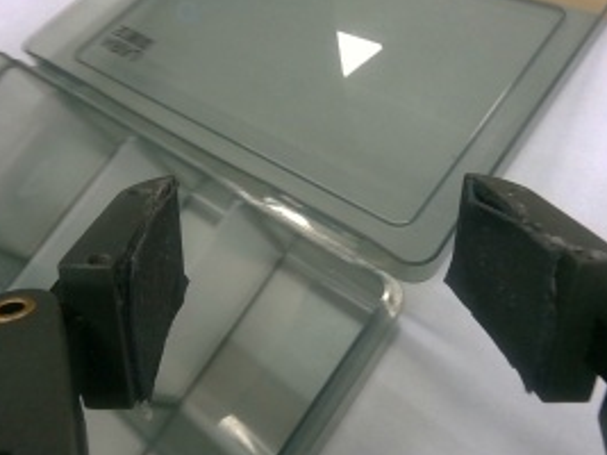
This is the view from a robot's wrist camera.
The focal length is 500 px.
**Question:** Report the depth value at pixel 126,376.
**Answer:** 7.3 centimetres

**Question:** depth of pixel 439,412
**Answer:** 14.3 centimetres

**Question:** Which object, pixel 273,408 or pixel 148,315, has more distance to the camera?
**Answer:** pixel 273,408

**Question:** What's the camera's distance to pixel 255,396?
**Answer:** 15.8 centimetres

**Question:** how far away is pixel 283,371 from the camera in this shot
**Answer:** 15.8 centimetres

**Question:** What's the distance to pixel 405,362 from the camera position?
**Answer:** 15.1 centimetres

